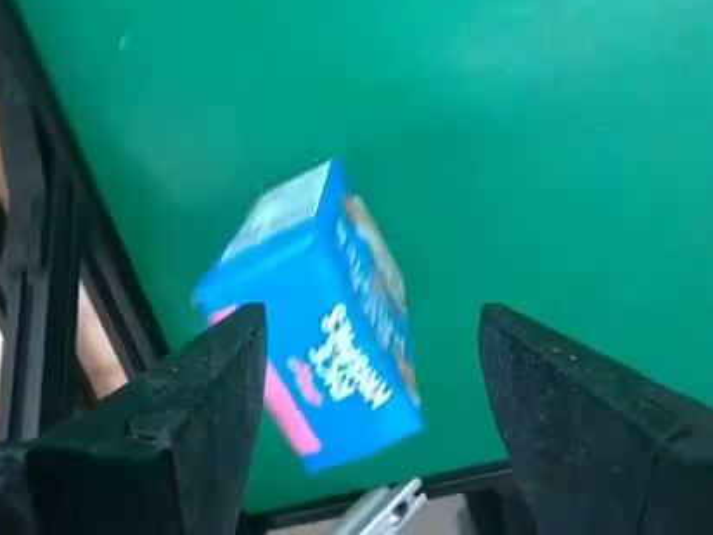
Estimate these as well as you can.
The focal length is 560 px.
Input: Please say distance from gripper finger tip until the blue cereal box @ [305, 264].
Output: Approx. 5.0cm.
